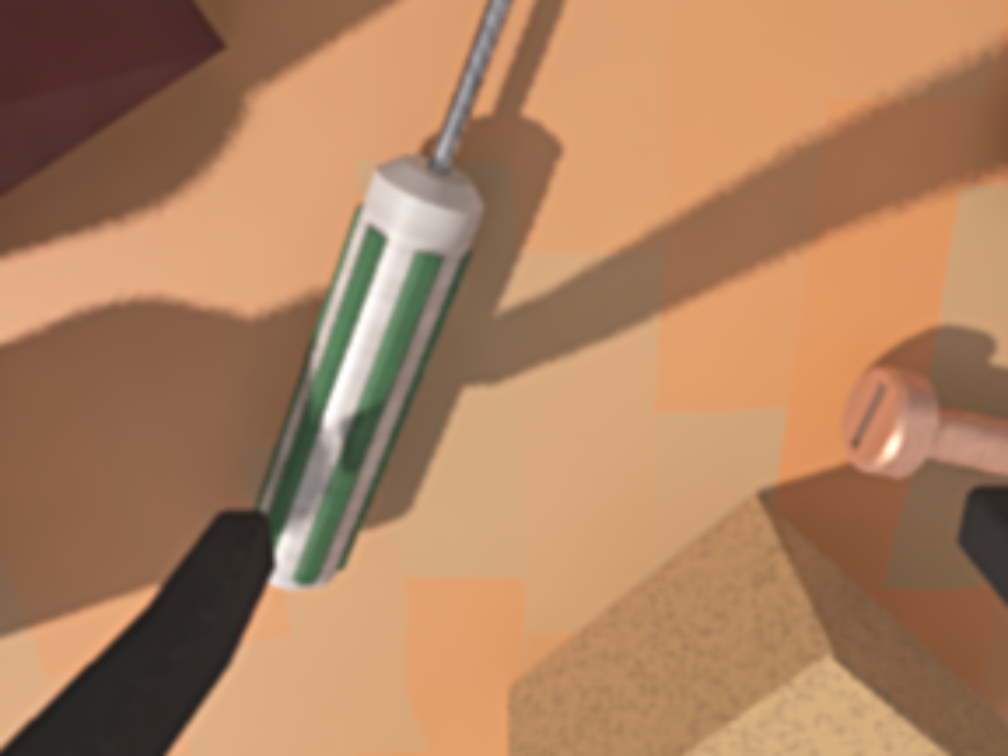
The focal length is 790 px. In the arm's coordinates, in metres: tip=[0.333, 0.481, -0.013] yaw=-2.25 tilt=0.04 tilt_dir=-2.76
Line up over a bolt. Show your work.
Bolt: at (908, 425)
Going straight down, the gripper lands at: (594, 409)
Offset right in the picture: about 0.050 m
Offset up in the picture: about 0.005 m (measured in the arm's xy plane; from this camera angle, the point appears below the landing spot)
Picture right, in the arm's axes = (cos(yaw), sin(yaw)) = (cos(-2.25), sin(-2.25)) = (-0.628, -0.778)
Picture up, in the arm's axes = (-sin(yaw), cos(yaw)) = (0.778, -0.628)
Move = offset right * picture right + offset up * picture up = 0.050 * (-0.628, -0.778) + 0.005 * (0.778, -0.628) = (-0.028, -0.042) m
New position = tip + move = (0.333, 0.481) + (-0.028, -0.042) = (0.305, 0.439) m
Length of the move = sqrt((-0.028)^2 + (-0.042)^2) = 0.050 m
Lined up to begin with (within 0.02 m)? 0.050 >= 0.02, so no
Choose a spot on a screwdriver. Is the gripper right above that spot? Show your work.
Screwdriver: at (386, 306)
Going straight down, the gripper lands at: (594, 409)
Offset right in the picture: about -0.032 m
Offset up in the picture: about 0.029 m
Picture right, in the arm's axes = (cos(yaw), sin(yaw)) = (cos(-2.25), sin(-2.25)) = (-0.628, -0.778)
Picture up, in the arm's axes = (-sin(yaw), cos(yaw)) = (0.778, -0.628)
Move = offset right * picture right + offset up * picture up = -0.032 * (-0.628, -0.778) + 0.029 * (0.778, -0.628) = (0.043, 0.007) m
New position = tip + move = (0.333, 0.481) + (0.043, 0.007) = (0.376, 0.488) m
Length of the move = sqrt(0.043^2 + 0.007^2) = 0.044 m
Lined up (within 0.02 m)? 0.044 >= 0.02, so no
